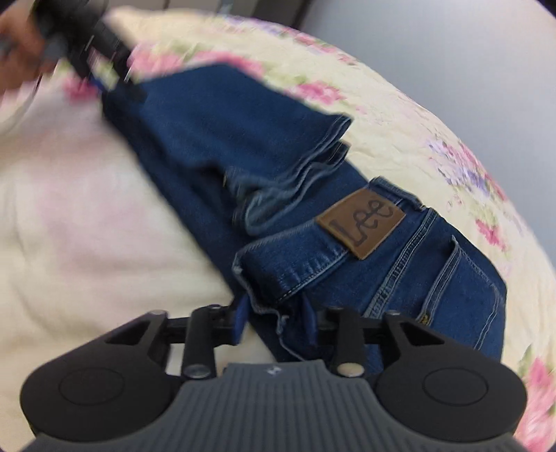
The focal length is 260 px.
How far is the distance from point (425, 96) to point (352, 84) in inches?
57.74

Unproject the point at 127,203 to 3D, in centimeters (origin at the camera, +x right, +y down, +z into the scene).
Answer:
(-10.5, -2.1, 16.4)

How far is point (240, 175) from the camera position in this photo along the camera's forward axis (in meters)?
0.195

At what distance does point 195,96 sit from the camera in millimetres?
265

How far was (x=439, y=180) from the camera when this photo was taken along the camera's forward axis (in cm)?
38.8

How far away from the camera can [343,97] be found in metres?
0.469

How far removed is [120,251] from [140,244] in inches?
0.56

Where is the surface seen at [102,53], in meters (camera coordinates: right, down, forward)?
(-0.169, -0.176, 0.166)

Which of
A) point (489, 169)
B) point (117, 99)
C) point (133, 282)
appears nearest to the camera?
point (133, 282)

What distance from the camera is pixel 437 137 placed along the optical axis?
564 millimetres

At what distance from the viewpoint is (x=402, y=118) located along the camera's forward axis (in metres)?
0.544

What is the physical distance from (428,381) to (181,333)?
0.254 ft

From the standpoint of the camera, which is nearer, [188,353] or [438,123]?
[188,353]

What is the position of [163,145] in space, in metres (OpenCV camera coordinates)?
(-0.096, -0.076, 0.202)

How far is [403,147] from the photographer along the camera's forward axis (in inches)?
16.66

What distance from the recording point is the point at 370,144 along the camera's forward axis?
1.220 ft

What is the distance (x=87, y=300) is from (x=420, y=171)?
46.4cm

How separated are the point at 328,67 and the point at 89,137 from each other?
0.647m

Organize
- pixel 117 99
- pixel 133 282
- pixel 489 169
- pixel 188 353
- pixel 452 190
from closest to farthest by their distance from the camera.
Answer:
1. pixel 188 353
2. pixel 133 282
3. pixel 117 99
4. pixel 452 190
5. pixel 489 169

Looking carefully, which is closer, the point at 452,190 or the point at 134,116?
the point at 134,116

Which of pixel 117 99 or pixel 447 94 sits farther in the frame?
pixel 447 94

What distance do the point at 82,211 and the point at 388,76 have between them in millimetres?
2222

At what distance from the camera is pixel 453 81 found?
51.12 inches
